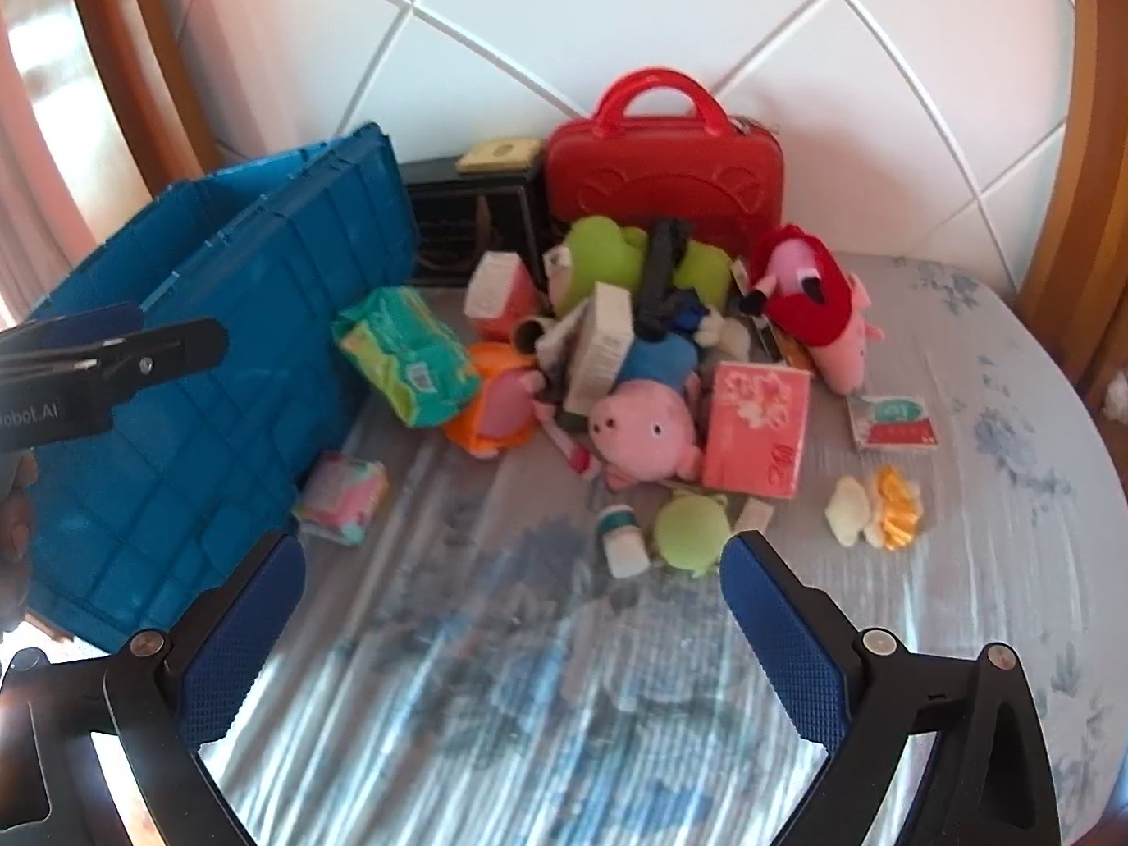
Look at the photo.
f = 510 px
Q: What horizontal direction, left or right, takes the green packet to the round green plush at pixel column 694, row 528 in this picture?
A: Right
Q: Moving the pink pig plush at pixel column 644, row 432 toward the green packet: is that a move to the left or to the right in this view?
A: Left
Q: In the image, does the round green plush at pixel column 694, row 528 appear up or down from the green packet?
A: Down
